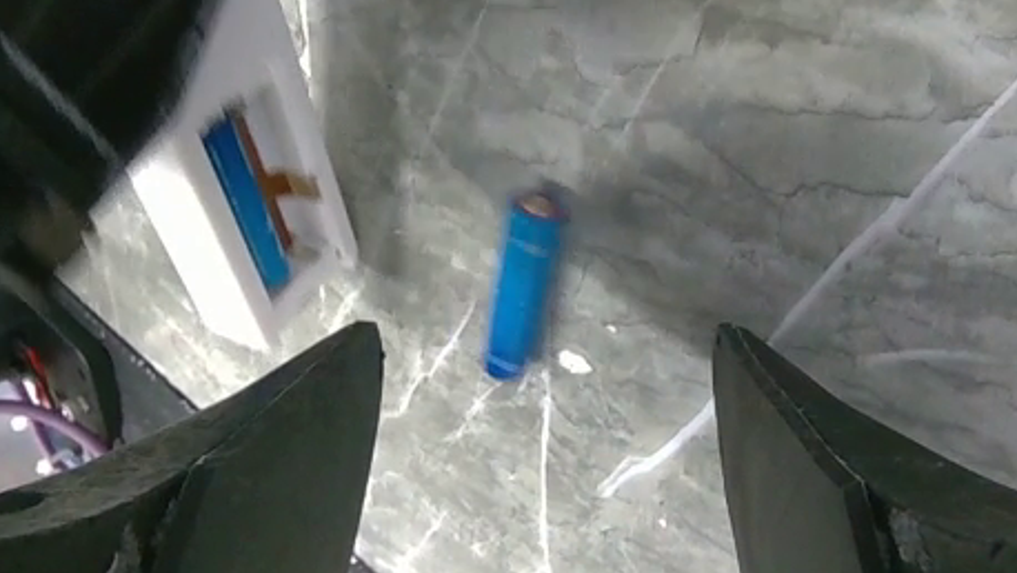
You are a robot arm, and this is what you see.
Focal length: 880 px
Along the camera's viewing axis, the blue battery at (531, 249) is 7 inches out.
